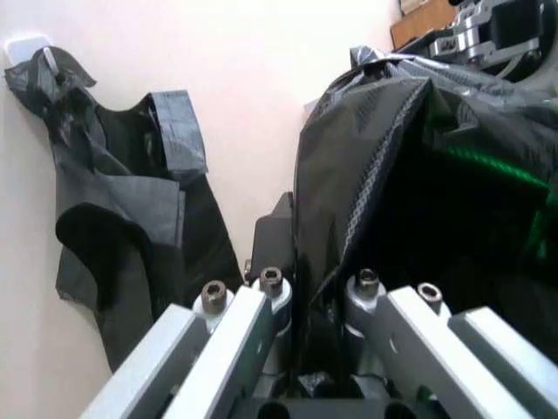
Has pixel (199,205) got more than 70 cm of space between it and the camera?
No

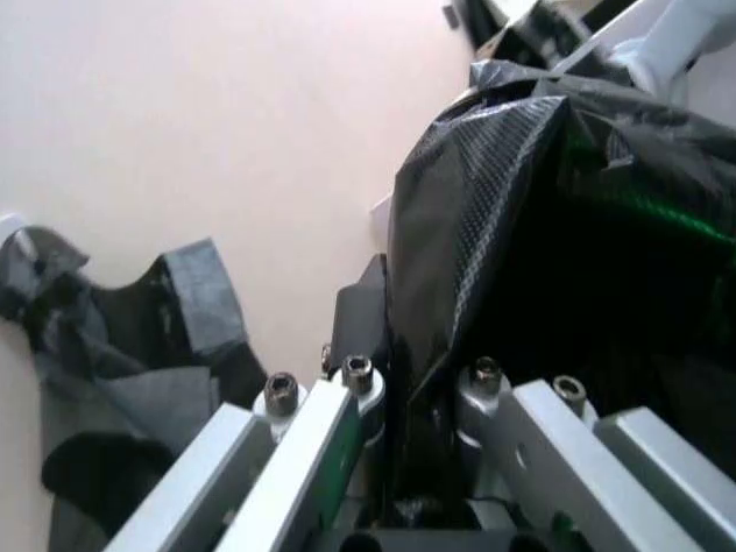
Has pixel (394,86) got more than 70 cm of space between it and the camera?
Yes

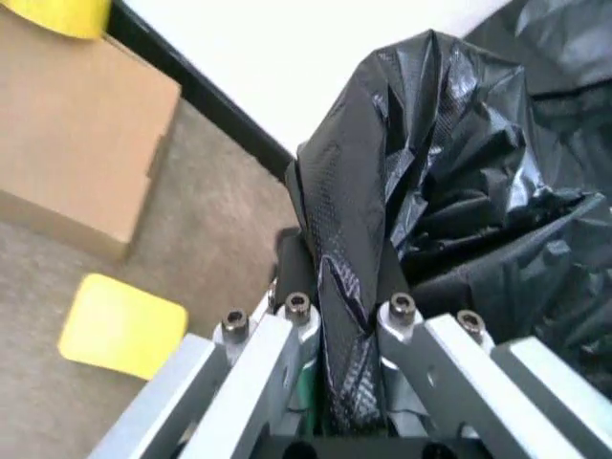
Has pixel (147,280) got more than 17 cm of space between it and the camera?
Yes

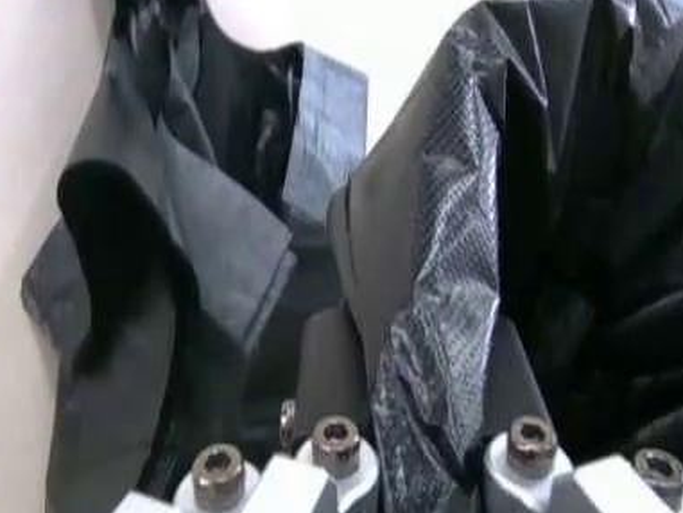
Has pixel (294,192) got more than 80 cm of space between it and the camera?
No

